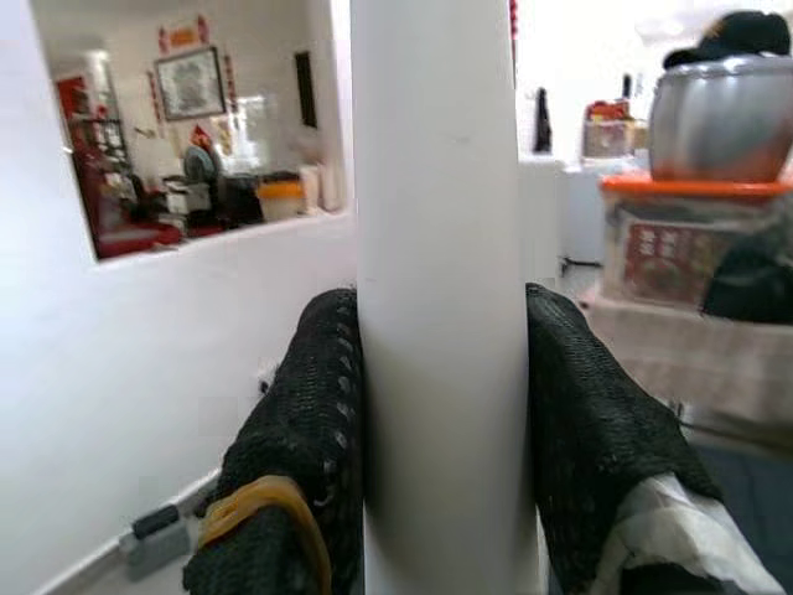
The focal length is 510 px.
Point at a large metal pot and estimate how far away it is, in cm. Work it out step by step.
Position in the image: (722, 114)
Endpoints: (721, 61), (721, 180)
Size in pixels = 180 − 61 = 119 px
Actual size ≈ 21.3 cm
Distance from the camera = focal length × actual size / size in pixels = 510 × 21.3 / 119 = 91.3 cm
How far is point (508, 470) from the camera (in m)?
0.076
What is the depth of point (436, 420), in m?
0.074
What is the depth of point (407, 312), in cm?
7.4
